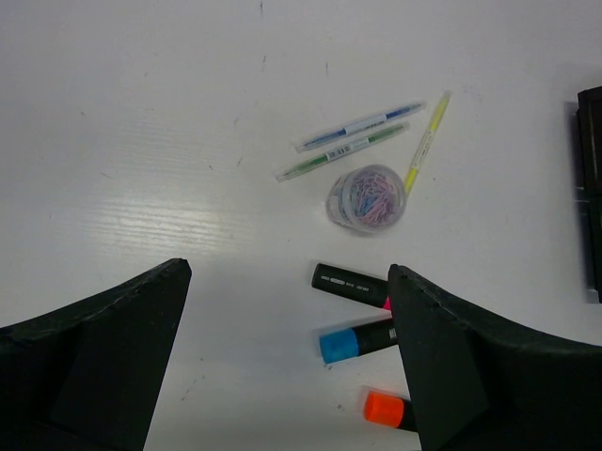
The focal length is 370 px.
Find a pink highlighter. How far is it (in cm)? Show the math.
Pixel: (362, 288)
Edge pixels: (350, 299), (357, 273)
Apparent size = sqrt((357 - 350)^2 + (299 - 273)^2) = 27 px
Actual size: about 2.5 cm
Depth = focal length * actual size / apparent size = 370 * 2.5 / 27 = 34.3 cm
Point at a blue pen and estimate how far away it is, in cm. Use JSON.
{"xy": [372, 121], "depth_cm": 38.2}
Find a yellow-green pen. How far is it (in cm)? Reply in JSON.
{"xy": [427, 138], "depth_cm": 39.6}
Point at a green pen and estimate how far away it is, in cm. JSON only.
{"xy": [389, 132], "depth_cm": 38.6}
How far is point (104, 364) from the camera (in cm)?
8.9
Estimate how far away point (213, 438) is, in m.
0.327
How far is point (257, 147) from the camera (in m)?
0.353
